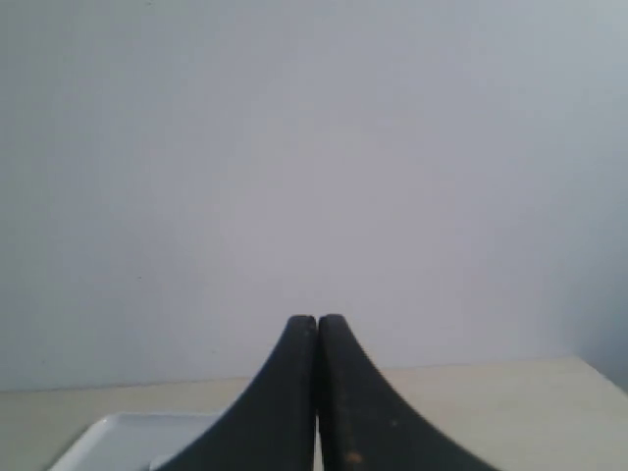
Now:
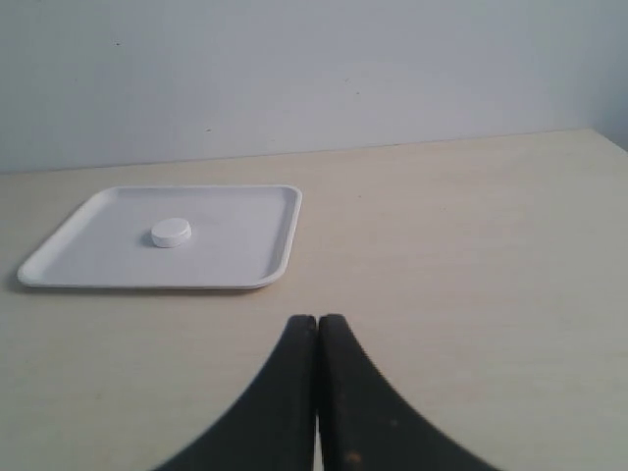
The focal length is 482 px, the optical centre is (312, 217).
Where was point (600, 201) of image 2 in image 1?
[601, 438]
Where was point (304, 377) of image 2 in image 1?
on the gripper
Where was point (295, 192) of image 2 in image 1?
hidden
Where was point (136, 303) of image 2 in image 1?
out of view
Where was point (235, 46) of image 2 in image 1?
[250, 278]
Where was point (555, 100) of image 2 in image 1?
[544, 327]
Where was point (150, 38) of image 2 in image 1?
[176, 271]
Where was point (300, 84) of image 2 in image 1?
[307, 310]
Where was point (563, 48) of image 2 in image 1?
[543, 282]
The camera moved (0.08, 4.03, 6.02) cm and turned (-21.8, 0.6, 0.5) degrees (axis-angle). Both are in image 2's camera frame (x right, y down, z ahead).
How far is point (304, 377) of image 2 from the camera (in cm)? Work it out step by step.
Match in image 1: it moves with the camera, so can't triangulate
Estimated depth ≈ 8.7 cm
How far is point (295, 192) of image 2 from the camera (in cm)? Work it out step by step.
Match in image 1: hidden, so can't triangulate
Estimated depth ≈ 57.5 cm
